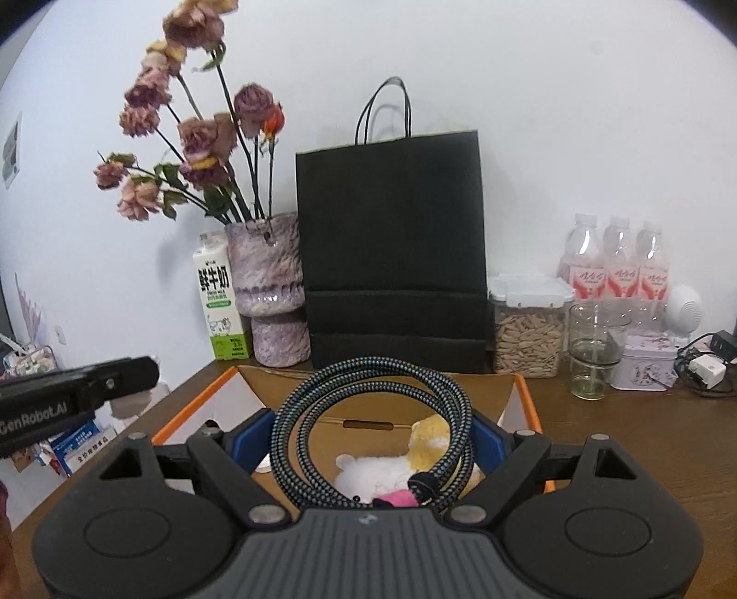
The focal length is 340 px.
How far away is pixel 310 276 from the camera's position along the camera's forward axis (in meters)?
0.481

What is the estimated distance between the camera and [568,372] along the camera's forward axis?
43.1 centimetres

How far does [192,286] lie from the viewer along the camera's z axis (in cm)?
70.2

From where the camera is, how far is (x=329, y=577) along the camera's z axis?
0.134ft

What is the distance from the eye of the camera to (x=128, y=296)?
2.595 ft

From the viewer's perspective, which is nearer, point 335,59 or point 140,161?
point 335,59

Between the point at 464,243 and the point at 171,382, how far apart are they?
86.6 centimetres

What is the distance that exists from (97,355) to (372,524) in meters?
1.361

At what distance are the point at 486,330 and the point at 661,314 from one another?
0.308m

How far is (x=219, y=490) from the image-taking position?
2.45 inches

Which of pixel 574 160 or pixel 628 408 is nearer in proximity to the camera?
pixel 628 408

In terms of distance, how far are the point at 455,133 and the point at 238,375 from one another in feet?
1.290

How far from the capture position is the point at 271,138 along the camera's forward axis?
1.037ft

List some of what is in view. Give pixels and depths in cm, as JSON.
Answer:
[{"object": "box", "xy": [525, 396], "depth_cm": 28.4}]

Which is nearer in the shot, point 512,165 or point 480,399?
point 480,399

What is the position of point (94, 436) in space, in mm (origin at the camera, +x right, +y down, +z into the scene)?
(-1212, 454, 1095)

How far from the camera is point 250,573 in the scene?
4.0 centimetres

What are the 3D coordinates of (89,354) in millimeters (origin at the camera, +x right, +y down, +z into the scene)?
(-1084, 82, 999)
